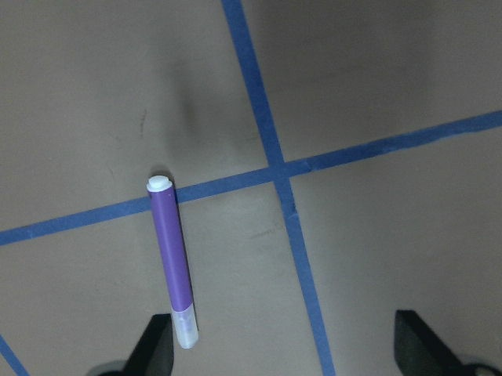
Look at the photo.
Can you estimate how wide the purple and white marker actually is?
Maybe 15 mm.
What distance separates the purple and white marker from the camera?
221 mm, roughly.
